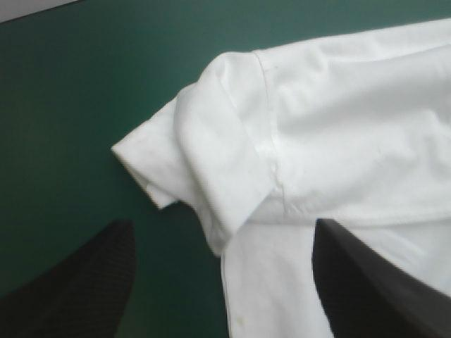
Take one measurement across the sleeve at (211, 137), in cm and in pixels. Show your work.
Actual size ~ 9.6 cm
Edge pixels: (176, 96), (263, 198)
Size in pixels = sqrt((263 - 176)**2 + (198 - 96)**2) = 134 px
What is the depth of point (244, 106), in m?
0.25
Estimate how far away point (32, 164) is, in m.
0.26
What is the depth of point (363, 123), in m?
0.25
